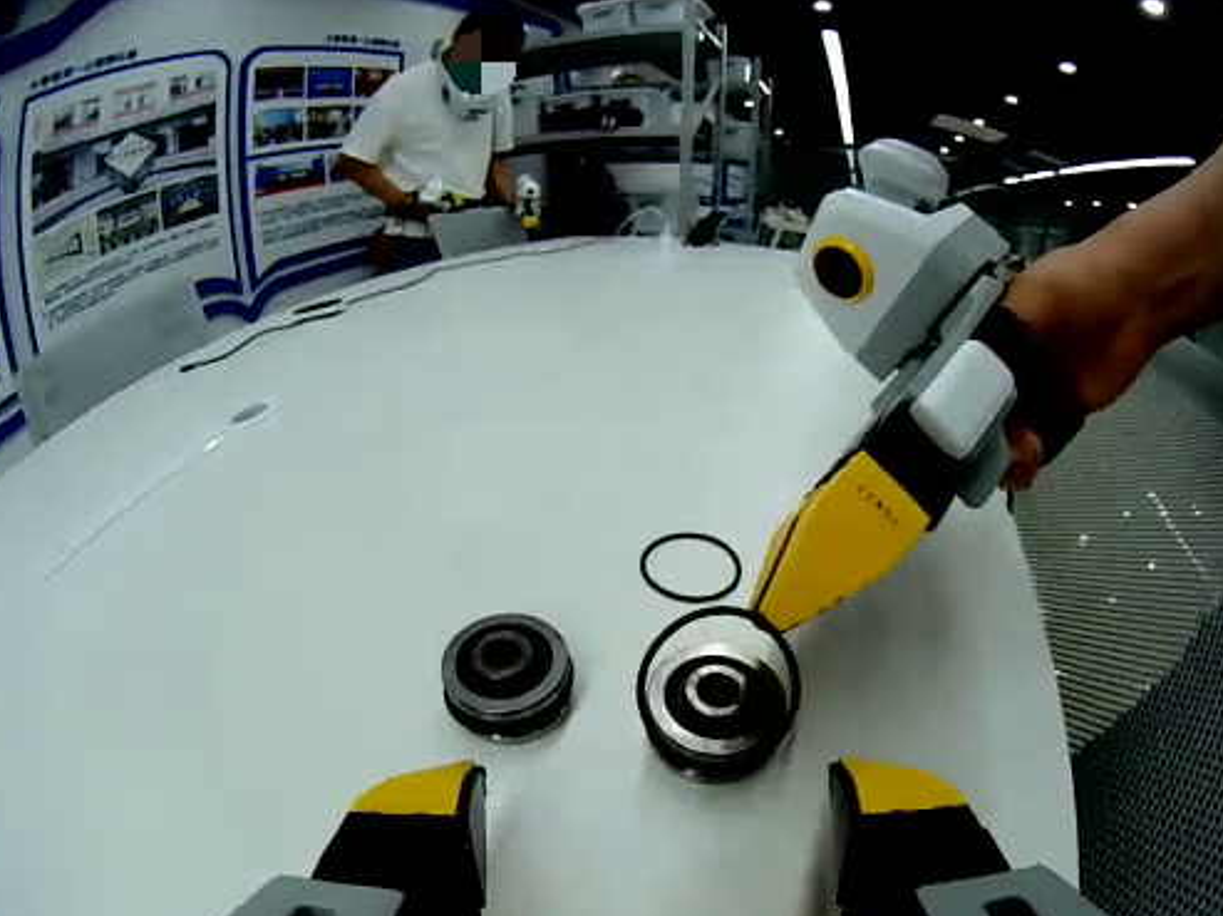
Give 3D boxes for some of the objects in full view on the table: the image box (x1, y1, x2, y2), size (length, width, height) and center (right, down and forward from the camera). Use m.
1. round metal bearing: [442, 613, 573, 740], [0.040, 0.037, 0.022], [-0.034, 0.071, 0.154] m

